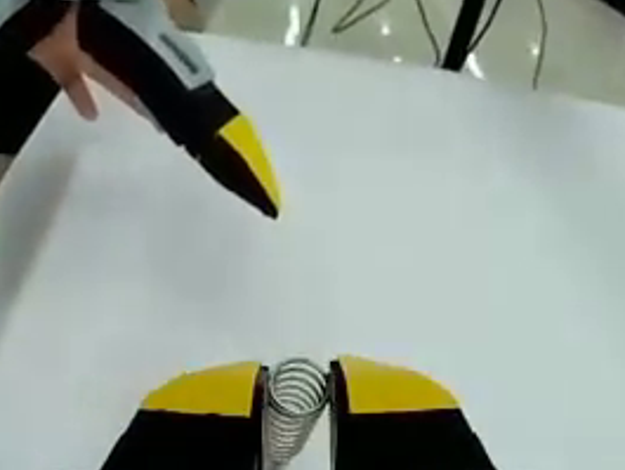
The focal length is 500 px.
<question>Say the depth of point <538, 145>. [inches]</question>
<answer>17.3 inches</answer>
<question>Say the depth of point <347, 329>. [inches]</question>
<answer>10.8 inches</answer>
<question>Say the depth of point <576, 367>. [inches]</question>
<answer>10.8 inches</answer>
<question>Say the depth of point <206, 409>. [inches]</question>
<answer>3.7 inches</answer>
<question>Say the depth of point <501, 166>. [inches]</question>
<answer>15.9 inches</answer>
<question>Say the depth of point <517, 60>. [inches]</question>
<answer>95.9 inches</answer>
